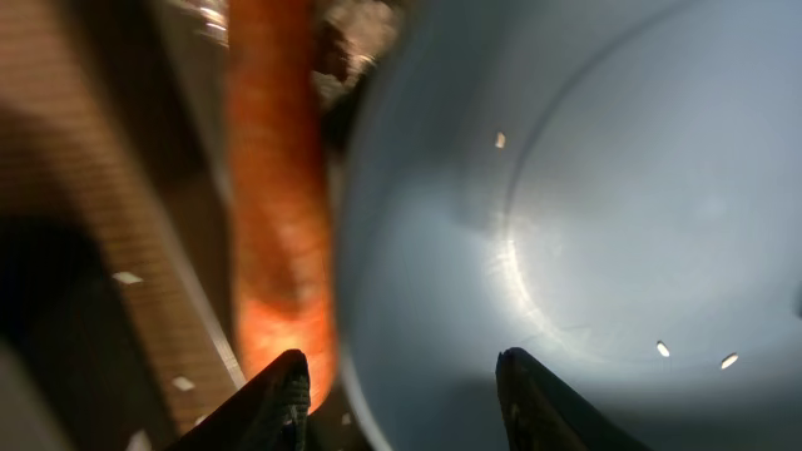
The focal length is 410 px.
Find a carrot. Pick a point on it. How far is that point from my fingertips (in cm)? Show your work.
Where the fingertips would meet: at (400, 369), depth ≈ 9.5 cm
Carrot: at (282, 221), depth ≈ 9.4 cm
Ahead = object depth - fingertip depth = 9.4 - 9.5 = -0.1 cm
Right of the fingertips ≈ -2.7 cm
Down from the fingertips ≈ -3.5 cm
Distance = sqrt(ahead^2 + right^2 + down^2) = sqrt((-0.1)^2 + (-2.7)^2 + (-3.5)^2) = 4.4 cm
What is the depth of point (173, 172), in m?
0.11
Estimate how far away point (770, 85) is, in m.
0.10
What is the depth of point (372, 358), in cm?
13.4
